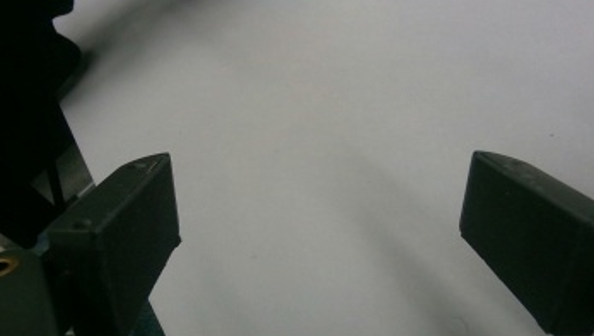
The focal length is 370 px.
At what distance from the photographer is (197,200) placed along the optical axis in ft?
0.697

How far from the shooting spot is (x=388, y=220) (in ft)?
0.535

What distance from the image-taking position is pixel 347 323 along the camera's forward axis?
0.148m

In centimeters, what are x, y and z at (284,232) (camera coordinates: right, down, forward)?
(-0.6, 3.2, 18.0)

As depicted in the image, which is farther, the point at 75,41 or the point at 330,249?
the point at 75,41

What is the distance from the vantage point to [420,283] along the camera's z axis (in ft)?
0.475

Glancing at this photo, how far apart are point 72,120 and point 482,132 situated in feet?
1.010

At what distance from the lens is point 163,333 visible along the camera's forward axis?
7.09 inches

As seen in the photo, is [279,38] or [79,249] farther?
[279,38]

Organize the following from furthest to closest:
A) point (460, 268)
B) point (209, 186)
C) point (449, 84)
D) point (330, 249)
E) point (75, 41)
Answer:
point (75, 41), point (209, 186), point (449, 84), point (330, 249), point (460, 268)

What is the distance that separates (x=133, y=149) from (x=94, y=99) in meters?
0.090

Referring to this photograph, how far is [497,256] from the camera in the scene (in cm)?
8.8

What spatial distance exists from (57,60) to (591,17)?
398mm

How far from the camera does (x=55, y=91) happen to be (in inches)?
13.84

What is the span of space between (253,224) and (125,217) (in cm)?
11.9

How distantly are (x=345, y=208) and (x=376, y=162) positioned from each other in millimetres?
27

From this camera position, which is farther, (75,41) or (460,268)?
(75,41)

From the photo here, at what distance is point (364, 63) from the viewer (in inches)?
8.53

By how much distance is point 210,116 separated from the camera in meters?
0.245

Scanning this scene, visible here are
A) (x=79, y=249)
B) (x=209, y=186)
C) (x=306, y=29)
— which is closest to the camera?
(x=79, y=249)

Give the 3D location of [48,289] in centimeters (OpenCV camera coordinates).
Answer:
(-4.1, 2.0, 6.0)

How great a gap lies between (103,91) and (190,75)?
9.3 centimetres

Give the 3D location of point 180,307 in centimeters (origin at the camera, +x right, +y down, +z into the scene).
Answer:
(-5.8, 7.0, 18.1)
